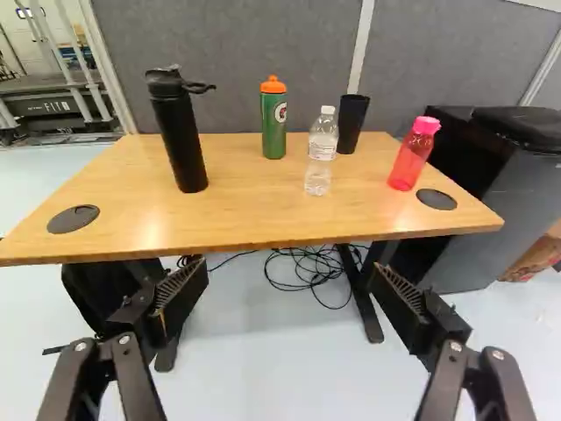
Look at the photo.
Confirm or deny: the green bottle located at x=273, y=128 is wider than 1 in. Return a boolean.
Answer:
true
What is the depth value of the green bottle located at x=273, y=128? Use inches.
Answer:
24.3 in
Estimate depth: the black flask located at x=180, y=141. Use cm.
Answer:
44.0 cm
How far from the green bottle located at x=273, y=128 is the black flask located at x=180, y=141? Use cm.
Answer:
27.6 cm
